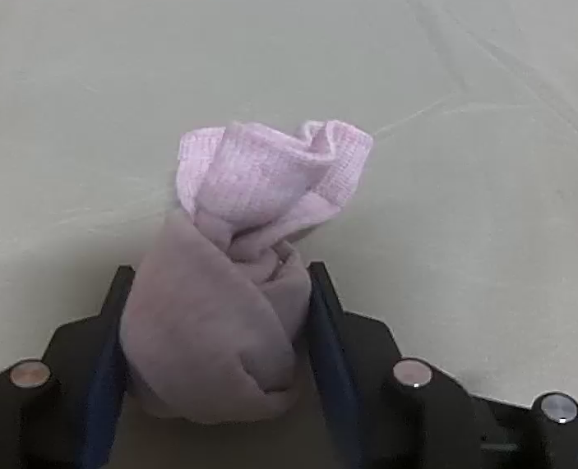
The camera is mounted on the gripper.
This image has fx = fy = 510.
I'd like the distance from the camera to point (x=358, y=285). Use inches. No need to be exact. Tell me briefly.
The camera is separated from point (x=358, y=285) by 5 inches.
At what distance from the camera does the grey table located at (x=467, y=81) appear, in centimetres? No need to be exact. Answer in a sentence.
Seen from the camera, the grey table located at (x=467, y=81) lies at a depth of 17 centimetres.
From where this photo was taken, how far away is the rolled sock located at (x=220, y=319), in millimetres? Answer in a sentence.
The rolled sock located at (x=220, y=319) lies at roughly 95 millimetres from the camera.
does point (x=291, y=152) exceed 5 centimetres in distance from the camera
Yep.
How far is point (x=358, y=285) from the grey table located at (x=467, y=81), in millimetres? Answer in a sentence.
The distance from point (x=358, y=285) to the grey table located at (x=467, y=81) is 91 millimetres.
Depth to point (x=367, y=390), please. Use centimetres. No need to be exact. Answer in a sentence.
Relative to the camera, point (x=367, y=390) sits at a depth of 8 centimetres.
